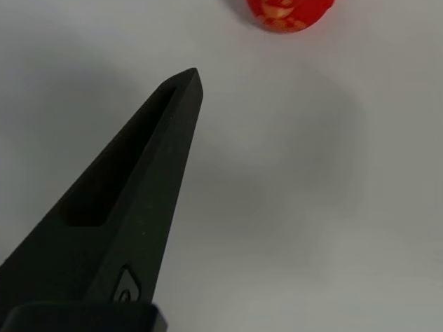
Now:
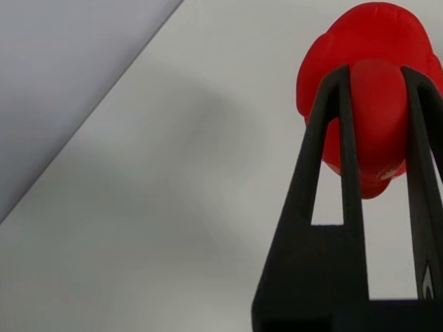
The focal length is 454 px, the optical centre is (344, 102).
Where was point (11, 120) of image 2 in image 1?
out of view
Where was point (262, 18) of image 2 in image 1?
out of view
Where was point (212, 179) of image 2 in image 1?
out of view
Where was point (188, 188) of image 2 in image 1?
out of view
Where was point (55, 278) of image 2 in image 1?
out of view
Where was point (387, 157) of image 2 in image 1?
on the gripper
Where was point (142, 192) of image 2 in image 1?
out of view
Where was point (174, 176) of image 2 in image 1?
out of view
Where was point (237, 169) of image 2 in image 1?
out of view
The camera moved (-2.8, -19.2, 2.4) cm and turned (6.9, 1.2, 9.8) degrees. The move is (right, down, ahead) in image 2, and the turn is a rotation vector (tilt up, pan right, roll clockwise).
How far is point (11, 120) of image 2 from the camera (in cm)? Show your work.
Match in image 1: out of view, so can't triangulate
Depth ≈ 24.0 cm
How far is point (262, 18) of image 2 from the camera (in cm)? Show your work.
Match in image 1: out of view, so can't triangulate
Depth ≈ 31.1 cm
